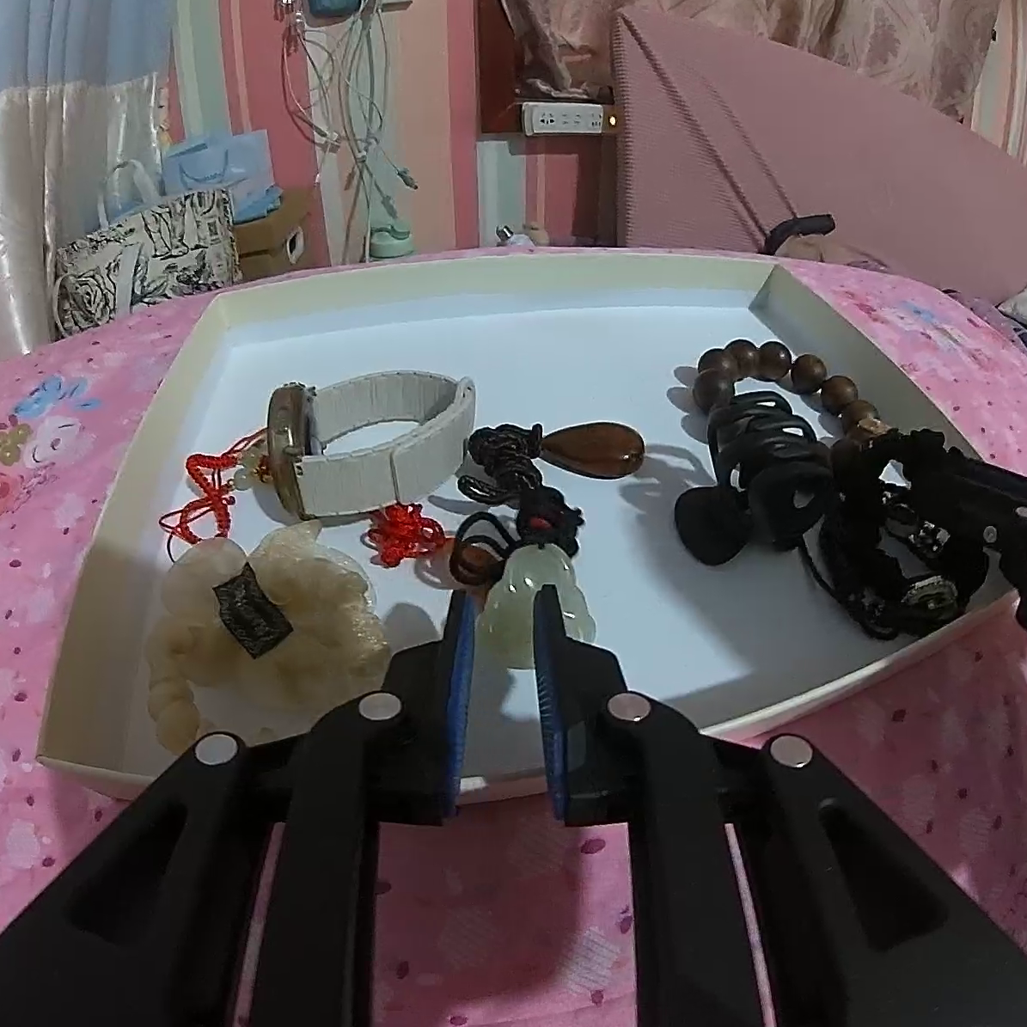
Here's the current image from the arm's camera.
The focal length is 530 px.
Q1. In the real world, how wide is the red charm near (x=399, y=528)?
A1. 20 mm

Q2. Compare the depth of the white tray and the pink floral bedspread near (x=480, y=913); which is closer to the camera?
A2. the pink floral bedspread

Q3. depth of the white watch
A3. 151 mm

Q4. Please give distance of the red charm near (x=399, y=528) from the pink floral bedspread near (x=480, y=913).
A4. 113 mm

